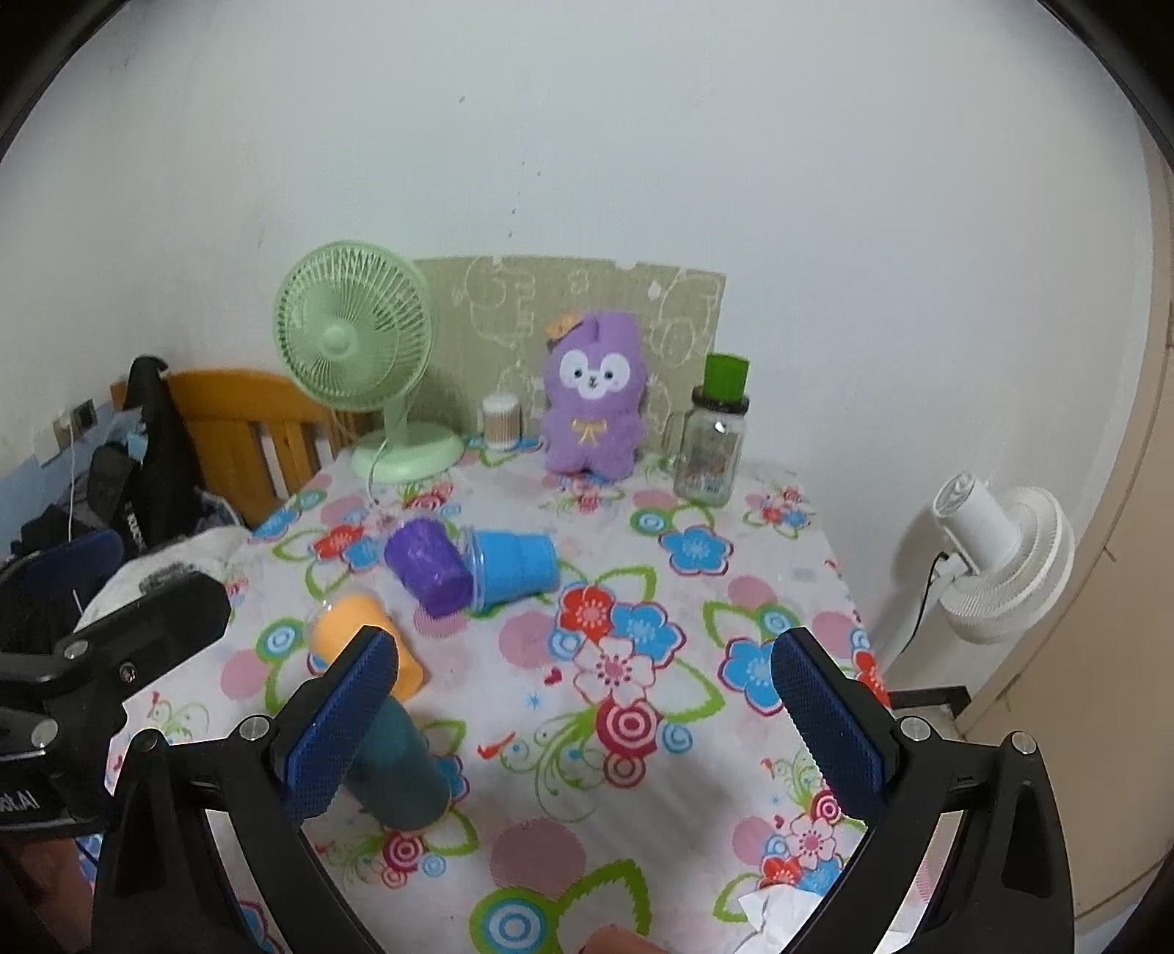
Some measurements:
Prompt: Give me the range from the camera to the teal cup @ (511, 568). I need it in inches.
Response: 14.8

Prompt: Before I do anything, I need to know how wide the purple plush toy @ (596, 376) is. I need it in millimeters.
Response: 124

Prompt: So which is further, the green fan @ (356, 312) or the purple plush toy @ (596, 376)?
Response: purple plush toy

